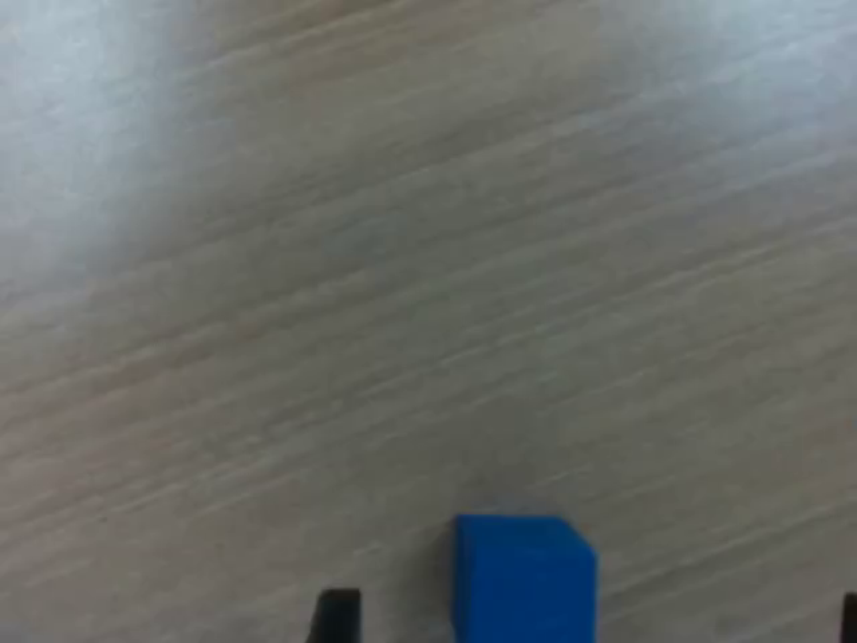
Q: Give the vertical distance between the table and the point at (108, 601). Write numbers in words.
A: Zero centimetres
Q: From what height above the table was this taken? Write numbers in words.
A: Eighteen centimetres
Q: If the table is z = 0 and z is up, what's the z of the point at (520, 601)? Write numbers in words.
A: Three centimetres
